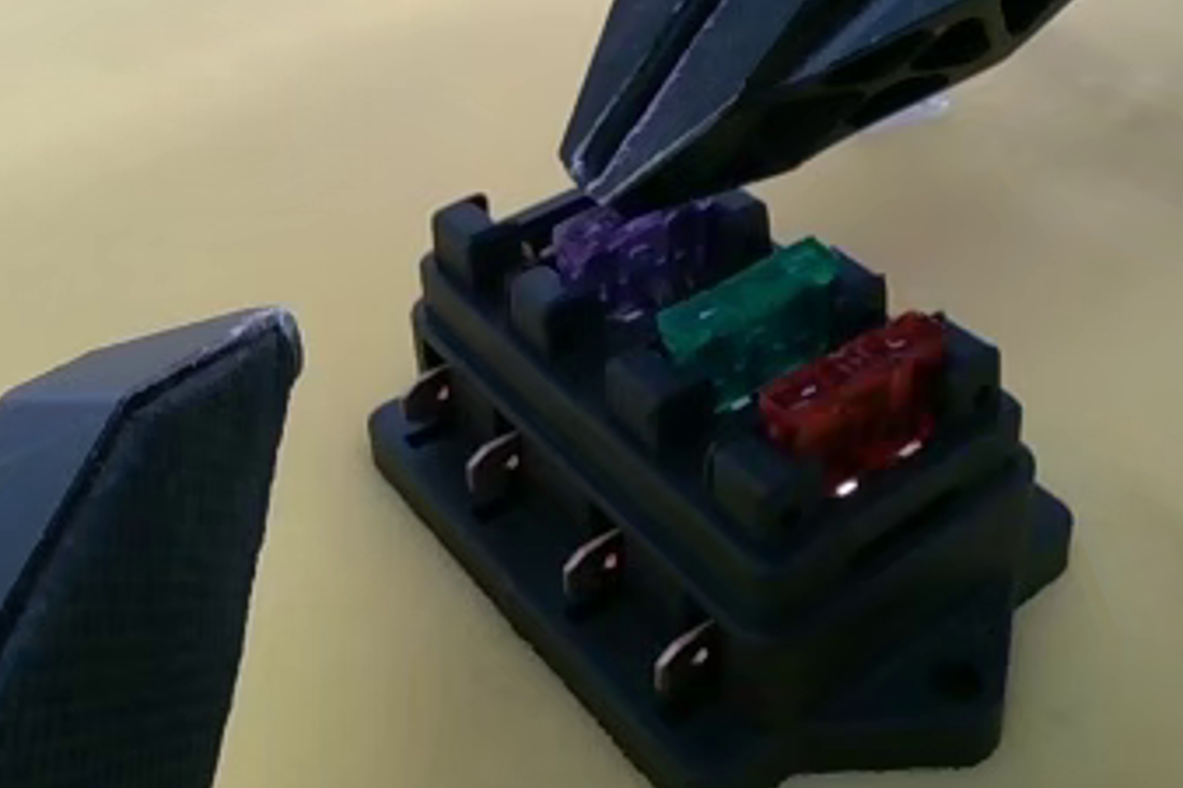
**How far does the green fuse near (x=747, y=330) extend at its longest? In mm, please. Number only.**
16

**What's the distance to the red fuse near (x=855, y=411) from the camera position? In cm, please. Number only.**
12.8

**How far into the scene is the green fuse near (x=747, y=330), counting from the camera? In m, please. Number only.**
0.134

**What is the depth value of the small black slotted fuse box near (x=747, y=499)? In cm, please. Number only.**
12.4

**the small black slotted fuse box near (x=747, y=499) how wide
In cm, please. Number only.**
5.1

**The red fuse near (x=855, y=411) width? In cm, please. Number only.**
1.2

